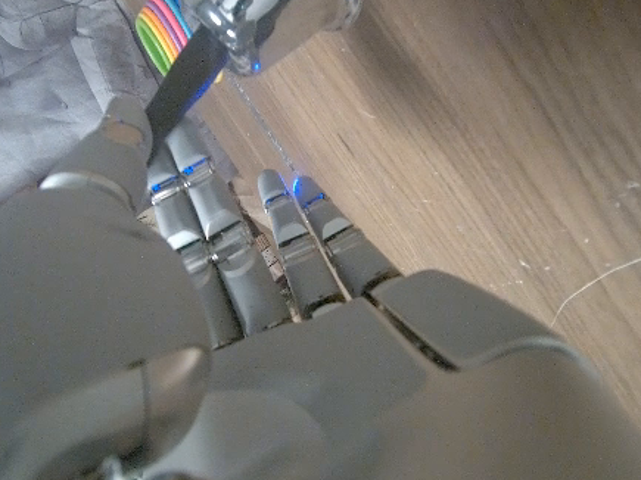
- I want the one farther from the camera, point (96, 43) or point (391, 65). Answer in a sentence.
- As for point (96, 43) and point (391, 65), the farther away is point (96, 43).
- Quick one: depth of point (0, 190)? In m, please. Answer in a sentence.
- Judging by eye, point (0, 190) is 0.515 m from the camera.
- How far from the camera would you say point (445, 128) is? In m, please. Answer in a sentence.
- Measured from the camera, point (445, 128) is 0.194 m away.
